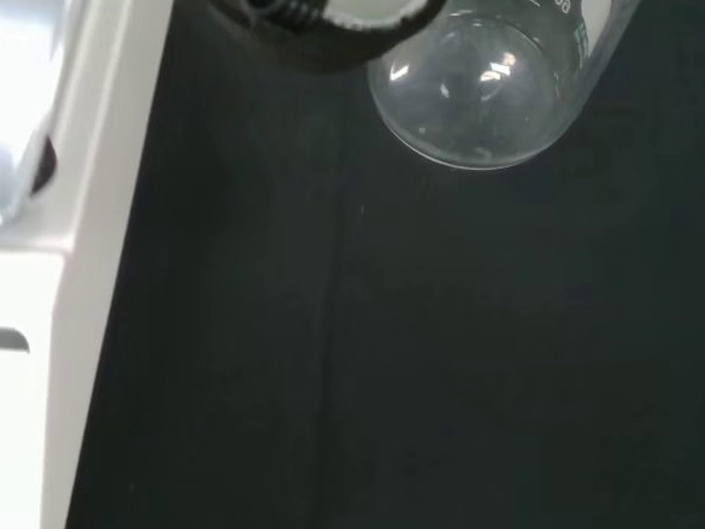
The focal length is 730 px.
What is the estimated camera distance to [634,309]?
0.957ft

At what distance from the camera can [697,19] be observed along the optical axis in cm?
36.9

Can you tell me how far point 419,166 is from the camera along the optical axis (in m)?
0.309

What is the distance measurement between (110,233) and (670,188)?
23.2cm

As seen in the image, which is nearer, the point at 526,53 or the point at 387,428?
the point at 387,428

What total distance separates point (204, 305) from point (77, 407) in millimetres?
57

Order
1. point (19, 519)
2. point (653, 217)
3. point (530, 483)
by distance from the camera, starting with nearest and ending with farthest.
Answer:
point (19, 519)
point (530, 483)
point (653, 217)

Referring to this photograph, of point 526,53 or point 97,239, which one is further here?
point 526,53

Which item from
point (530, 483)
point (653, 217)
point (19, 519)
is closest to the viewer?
point (19, 519)

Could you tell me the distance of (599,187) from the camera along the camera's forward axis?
0.316m

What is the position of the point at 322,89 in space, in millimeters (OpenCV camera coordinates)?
(-13, -76, 320)

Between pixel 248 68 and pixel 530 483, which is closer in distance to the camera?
pixel 530 483

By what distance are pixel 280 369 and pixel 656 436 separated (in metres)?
0.139

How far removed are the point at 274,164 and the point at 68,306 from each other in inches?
4.40

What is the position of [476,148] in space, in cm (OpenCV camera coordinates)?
(5.3, -5.0, 31.6)

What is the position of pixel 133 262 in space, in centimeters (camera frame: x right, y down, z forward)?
(-8.1, -0.1, 27.4)

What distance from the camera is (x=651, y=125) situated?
1.097 ft

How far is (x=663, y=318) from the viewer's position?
0.291m

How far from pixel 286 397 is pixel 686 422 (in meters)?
0.148

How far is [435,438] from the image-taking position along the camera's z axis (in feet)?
0.849

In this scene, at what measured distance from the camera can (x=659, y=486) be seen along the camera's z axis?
261mm

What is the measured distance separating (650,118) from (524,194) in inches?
3.08

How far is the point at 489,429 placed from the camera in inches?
10.33
